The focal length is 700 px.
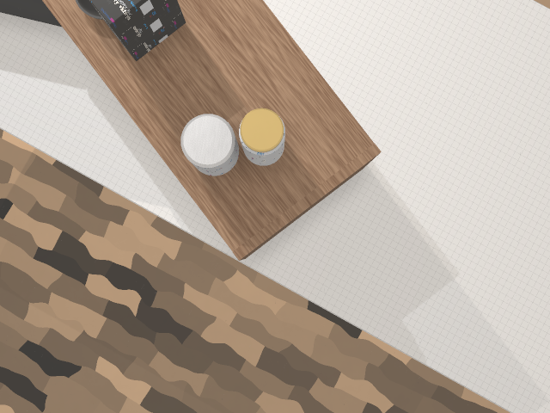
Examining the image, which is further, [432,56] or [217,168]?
[432,56]

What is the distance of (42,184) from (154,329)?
1.865 ft

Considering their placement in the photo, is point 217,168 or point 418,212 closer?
point 217,168

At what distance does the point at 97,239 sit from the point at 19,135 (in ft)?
2.964

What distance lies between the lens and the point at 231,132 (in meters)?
0.943

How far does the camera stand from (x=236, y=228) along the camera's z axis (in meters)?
1.044

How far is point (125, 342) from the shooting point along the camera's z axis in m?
2.133

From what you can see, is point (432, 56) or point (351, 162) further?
point (432, 56)

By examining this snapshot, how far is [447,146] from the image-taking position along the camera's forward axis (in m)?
1.282

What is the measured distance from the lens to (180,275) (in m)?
2.146

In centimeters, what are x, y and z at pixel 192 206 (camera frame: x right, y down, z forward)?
(-15.0, 0.1, 127.5)

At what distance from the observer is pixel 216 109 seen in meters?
1.055

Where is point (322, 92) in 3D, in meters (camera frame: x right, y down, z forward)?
(0.072, -0.173, 1.057)

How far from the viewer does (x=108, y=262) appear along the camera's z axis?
7.047ft

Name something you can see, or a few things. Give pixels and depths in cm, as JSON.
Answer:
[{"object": "can", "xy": [210, 144], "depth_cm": 94.1}]

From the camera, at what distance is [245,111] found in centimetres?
105.5

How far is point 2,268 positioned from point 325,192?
4.747ft

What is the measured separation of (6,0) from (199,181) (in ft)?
1.631
